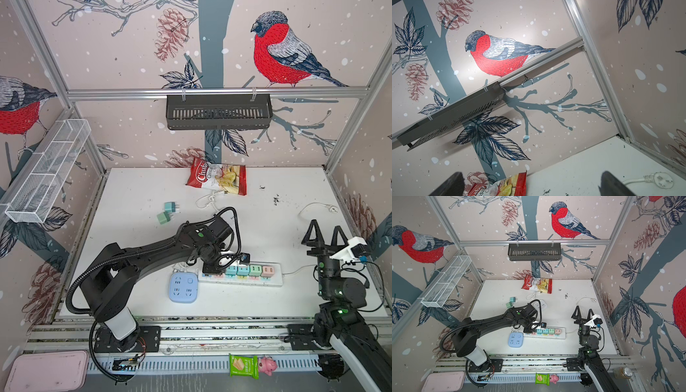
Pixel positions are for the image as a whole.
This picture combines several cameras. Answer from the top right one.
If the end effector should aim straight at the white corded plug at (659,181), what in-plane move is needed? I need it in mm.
Move 298mm to the right and 216mm down to align with the white corded plug at (659,181).
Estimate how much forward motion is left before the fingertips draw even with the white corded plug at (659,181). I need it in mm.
Around 141mm forward.
